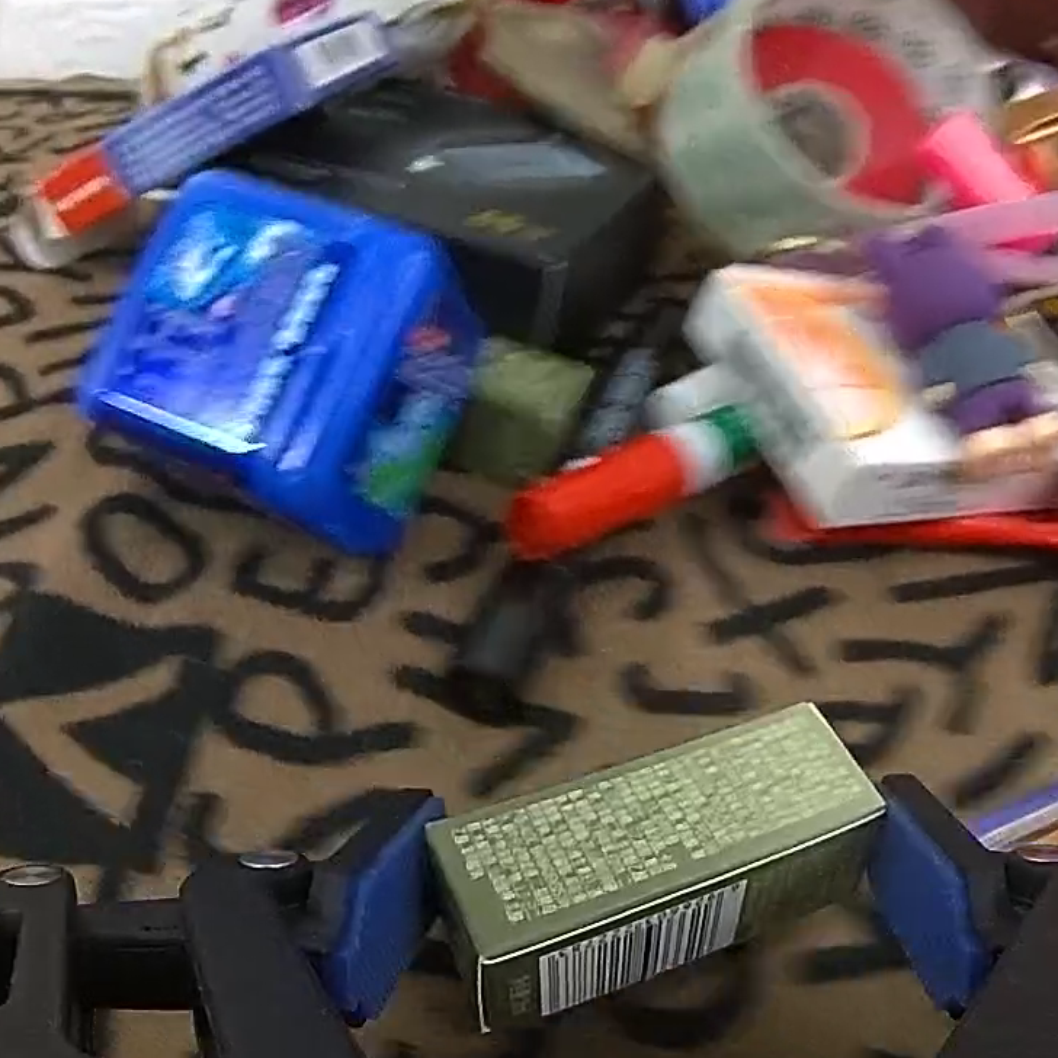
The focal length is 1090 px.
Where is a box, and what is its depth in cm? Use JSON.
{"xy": [595, 884], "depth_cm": 12.3}
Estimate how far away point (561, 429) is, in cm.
23.3
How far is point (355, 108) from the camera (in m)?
0.282
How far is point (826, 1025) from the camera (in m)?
0.155
